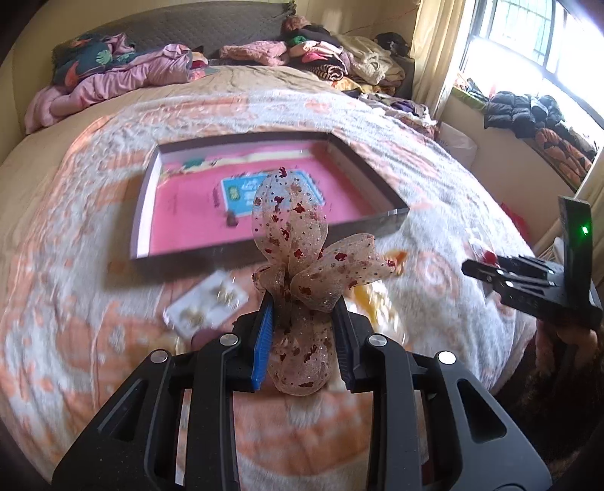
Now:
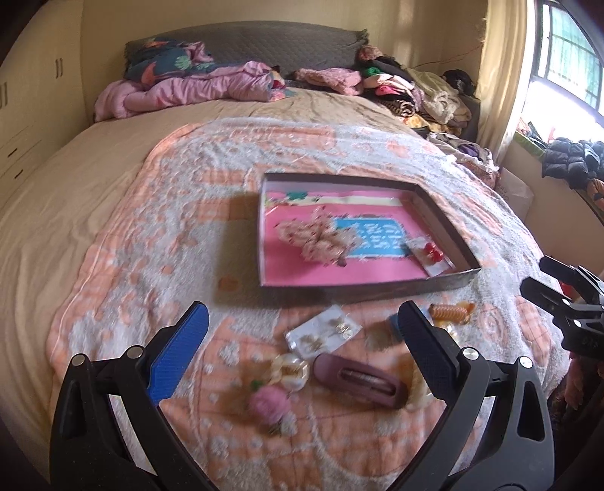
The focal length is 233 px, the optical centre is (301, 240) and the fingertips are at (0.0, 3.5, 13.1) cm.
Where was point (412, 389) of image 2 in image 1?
[329, 367]
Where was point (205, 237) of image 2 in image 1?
[100, 222]
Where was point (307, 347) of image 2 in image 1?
[187, 323]
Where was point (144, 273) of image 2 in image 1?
[50, 271]
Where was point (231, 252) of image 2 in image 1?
[121, 232]
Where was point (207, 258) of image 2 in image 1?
[100, 243]
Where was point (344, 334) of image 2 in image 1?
[230, 304]
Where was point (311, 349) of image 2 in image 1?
[192, 325]
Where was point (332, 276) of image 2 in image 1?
[214, 238]
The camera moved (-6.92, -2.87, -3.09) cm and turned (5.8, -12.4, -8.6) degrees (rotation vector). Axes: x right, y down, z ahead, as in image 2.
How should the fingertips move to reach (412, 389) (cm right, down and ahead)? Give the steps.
Match in image 1: (329, 367)
Lens distortion: too large to triangulate
Depth by eye ~ 17.0 cm
Right of the camera ~ 10.7 cm
Down from the camera ~ 14.2 cm
Offset = (right, down, depth) - fingertips = (10.7, 14.2, 17.0) - (0.0, 3.5, 13.1) = (10.7, 10.7, 3.9) cm
Between the fingers? no
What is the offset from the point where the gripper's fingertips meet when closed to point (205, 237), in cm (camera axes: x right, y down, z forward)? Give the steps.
Match in image 1: (100, 222)
Lens distortion: too large to triangulate
Depth by eye ~ 30.1 cm
Right of the camera ~ -13.2 cm
Down from the camera ~ -0.4 cm
Offset = (right, down, depth) - fingertips = (-13.2, -0.4, 30.1) - (0.0, 3.5, 13.1) = (-13.2, -3.9, 17.0) cm
Between the fingers? no
